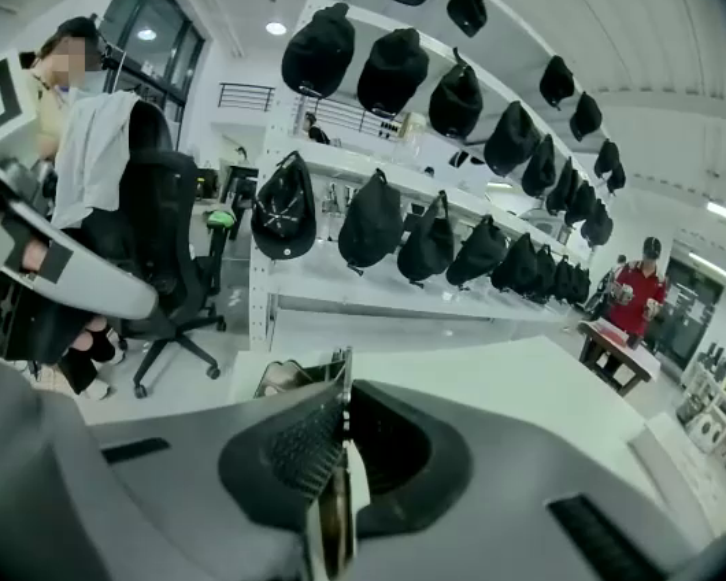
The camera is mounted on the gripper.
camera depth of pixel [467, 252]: 24.0 inches
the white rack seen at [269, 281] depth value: 21.3 inches
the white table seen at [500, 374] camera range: 10.1 inches
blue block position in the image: no blue block visible
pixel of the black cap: [282, 214]
